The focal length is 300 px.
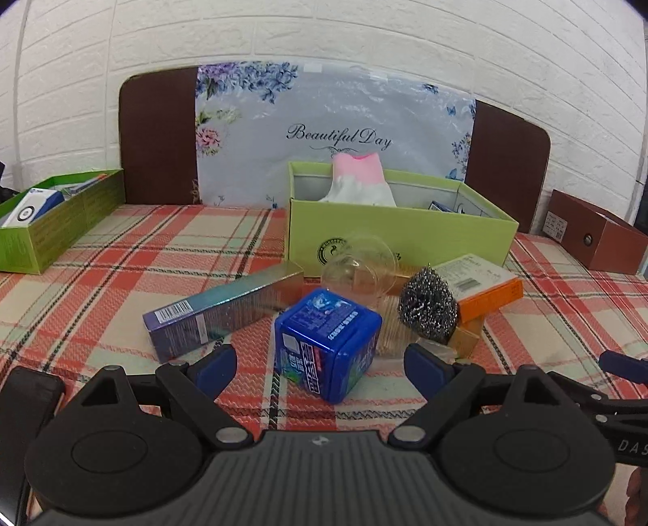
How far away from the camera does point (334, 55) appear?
39.5cm

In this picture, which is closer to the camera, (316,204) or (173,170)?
(316,204)

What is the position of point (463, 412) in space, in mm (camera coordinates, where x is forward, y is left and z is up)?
(72, -41, -39)

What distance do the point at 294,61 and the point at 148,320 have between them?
0.427m

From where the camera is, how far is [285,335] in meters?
0.187

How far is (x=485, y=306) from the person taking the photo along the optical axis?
0.220m

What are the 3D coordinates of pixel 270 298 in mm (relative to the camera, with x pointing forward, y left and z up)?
(254, 42, -21)

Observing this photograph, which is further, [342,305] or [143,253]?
[143,253]

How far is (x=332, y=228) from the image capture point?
0.285 meters

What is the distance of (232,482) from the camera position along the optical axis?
4.5 centimetres

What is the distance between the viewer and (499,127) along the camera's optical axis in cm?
43.5

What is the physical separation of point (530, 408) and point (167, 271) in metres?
0.331

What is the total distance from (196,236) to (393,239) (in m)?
0.252

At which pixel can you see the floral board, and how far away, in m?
[335,134], 0.445 m

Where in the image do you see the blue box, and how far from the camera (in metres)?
(327, 344), 0.172 metres

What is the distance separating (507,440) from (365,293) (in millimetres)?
248

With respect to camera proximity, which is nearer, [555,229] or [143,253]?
[143,253]

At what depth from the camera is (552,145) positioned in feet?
1.515

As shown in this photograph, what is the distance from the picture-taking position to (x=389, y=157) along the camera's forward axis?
0.466 m
